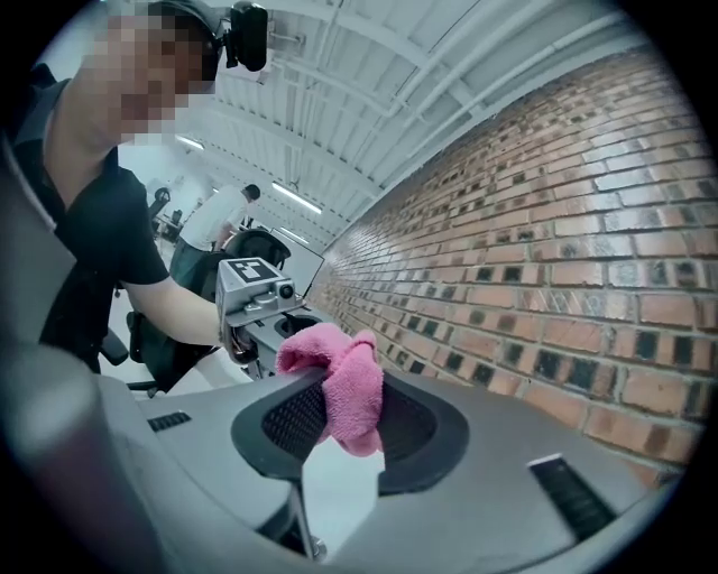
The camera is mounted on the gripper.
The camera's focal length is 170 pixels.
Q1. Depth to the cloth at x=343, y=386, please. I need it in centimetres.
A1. ~8.4 centimetres

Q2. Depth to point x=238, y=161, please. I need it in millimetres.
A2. ~2740 millimetres

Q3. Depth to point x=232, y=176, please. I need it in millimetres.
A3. ~3191 millimetres

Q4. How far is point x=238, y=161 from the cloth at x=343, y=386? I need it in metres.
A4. ~4.525 metres

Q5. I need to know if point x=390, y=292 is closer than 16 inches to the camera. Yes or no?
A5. no

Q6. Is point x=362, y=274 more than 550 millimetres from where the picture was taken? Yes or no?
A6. yes

